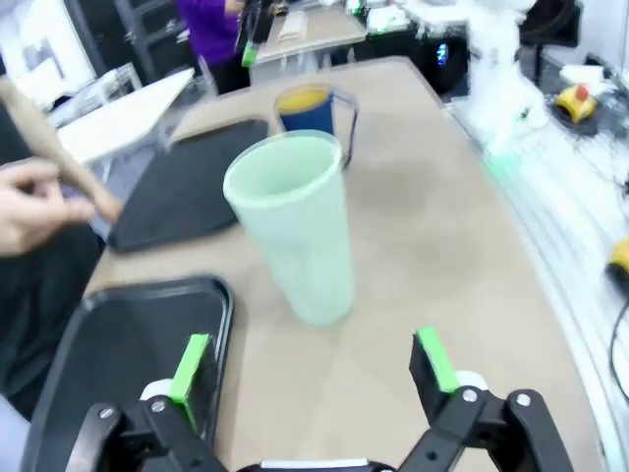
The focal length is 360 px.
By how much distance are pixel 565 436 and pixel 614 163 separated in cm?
70.5

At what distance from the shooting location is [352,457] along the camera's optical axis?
242 millimetres

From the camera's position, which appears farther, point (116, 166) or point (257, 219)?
point (116, 166)

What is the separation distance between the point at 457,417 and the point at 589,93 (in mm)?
963

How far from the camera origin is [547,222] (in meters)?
0.54

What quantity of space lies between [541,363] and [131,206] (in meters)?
0.65

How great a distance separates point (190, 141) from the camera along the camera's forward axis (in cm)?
73.1

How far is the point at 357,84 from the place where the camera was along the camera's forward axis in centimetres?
73.9

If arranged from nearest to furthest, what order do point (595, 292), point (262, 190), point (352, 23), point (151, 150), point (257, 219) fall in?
point (257, 219), point (262, 190), point (595, 292), point (352, 23), point (151, 150)

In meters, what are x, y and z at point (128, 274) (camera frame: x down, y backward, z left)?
(0.046, -0.463, 0.265)

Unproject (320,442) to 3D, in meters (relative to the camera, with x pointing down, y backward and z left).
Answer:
(0.161, -0.257, -0.006)

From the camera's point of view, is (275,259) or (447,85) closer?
(275,259)

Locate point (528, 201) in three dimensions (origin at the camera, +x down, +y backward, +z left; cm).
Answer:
(-7.9, -58.3, -40.4)

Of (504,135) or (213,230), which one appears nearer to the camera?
(213,230)

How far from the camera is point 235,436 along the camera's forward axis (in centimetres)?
27.3

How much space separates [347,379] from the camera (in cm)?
29.3

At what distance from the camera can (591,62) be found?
2106mm

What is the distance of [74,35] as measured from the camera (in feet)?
11.76

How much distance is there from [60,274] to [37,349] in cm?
12.3

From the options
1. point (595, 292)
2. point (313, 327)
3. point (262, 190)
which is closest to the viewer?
point (262, 190)

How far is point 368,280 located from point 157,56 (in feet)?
16.59

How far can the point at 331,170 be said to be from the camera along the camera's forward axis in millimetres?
236

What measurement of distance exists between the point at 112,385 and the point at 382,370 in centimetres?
28.7
